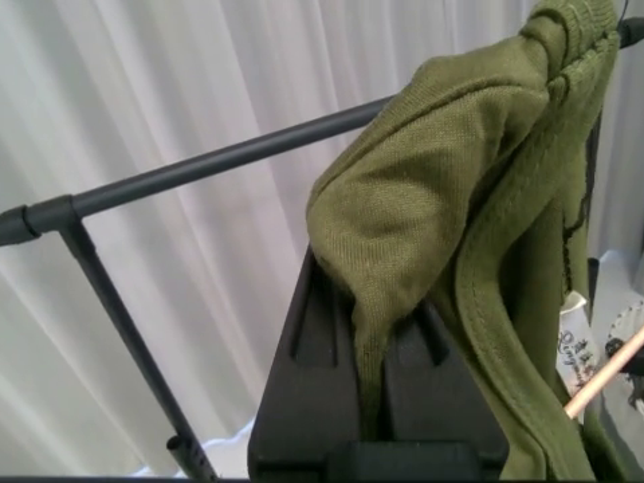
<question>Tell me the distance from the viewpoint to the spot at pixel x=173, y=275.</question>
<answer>The camera sees the spot at pixel x=173, y=275 at a depth of 1166 millimeters.</answer>
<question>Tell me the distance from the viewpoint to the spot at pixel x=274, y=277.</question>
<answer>The camera sees the spot at pixel x=274, y=277 at a depth of 1285 millimeters.</answer>
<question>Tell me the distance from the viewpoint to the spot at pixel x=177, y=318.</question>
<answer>The camera sees the spot at pixel x=177, y=318 at a depth of 1214 millimeters.</answer>
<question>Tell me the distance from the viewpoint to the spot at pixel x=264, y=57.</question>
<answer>The camera sees the spot at pixel x=264, y=57 at a depth of 1055 millimeters.</answer>
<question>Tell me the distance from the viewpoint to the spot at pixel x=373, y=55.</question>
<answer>The camera sees the spot at pixel x=373, y=55 at a depth of 1166 millimeters.</answer>
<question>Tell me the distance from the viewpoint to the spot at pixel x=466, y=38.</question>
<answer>The camera sees the spot at pixel x=466, y=38 at a depth of 1245 millimeters.</answer>
